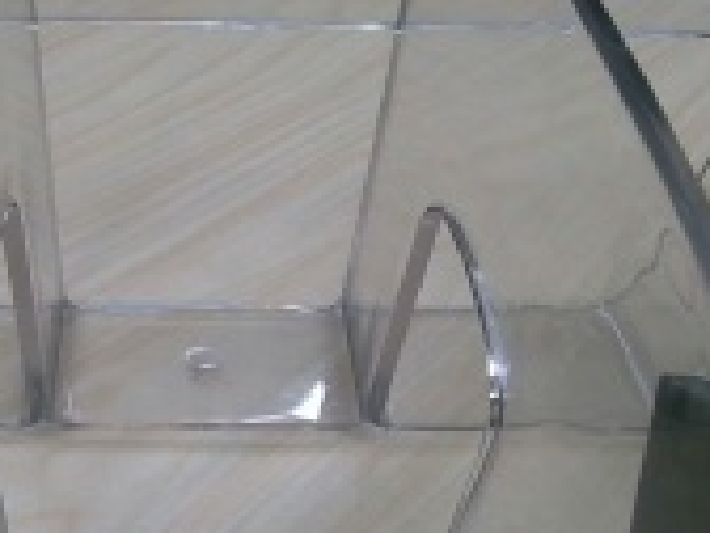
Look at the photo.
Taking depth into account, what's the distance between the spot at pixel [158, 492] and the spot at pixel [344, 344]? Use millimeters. 69 mm
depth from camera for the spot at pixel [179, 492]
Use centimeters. 21.0 cm
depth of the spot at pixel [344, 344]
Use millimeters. 253 mm
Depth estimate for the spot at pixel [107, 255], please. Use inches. 10.4 in
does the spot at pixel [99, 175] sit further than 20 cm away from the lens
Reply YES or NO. YES
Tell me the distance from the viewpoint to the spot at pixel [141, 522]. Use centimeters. 20.2 cm
